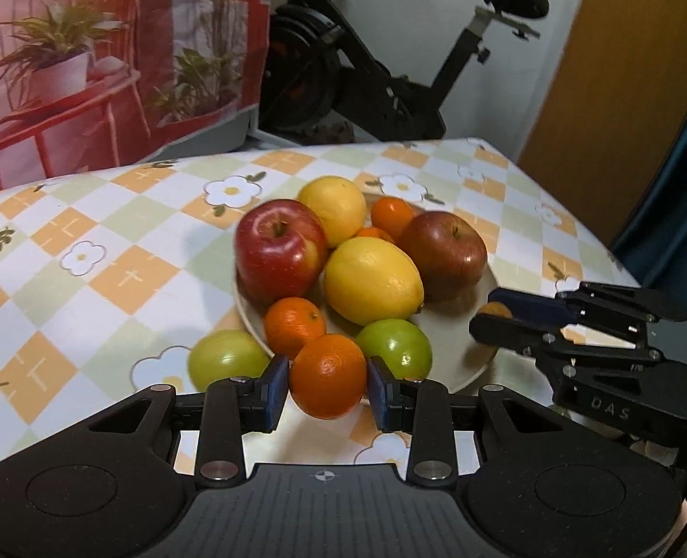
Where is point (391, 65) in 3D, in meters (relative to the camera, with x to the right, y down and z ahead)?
(0.196, -0.823, 1.223)

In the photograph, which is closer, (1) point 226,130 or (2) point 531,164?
(2) point 531,164

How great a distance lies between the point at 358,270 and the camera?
8.33 inches

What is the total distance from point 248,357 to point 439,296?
143mm

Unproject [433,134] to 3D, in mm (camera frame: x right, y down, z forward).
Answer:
(303, -478, 1115)

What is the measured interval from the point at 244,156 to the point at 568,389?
37.7 cm

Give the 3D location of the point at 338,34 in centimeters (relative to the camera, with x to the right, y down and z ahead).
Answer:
(-0.6, -79.2, 98.2)

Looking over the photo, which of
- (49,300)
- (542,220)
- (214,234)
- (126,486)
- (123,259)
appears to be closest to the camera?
(126,486)

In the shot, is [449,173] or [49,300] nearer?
[49,300]

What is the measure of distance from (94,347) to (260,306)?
0.12 meters

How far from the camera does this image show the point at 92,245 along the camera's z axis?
25.4 cm

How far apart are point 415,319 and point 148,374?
0.18m

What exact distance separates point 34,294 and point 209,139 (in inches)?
38.40

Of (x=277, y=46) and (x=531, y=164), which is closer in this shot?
(x=531, y=164)

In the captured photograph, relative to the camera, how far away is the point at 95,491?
0.145 ft

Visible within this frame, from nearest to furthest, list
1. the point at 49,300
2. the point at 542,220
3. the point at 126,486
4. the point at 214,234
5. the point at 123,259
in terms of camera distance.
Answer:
the point at 126,486, the point at 49,300, the point at 123,259, the point at 214,234, the point at 542,220

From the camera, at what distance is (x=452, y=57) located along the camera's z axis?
888mm

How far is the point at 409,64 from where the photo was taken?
3.895 feet

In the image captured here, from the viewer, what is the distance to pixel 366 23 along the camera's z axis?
1157 millimetres

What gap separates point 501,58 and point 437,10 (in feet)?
0.94

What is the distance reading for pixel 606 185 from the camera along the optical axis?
0.65 meters

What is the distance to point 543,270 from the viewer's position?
32.8cm

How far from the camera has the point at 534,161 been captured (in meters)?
0.72
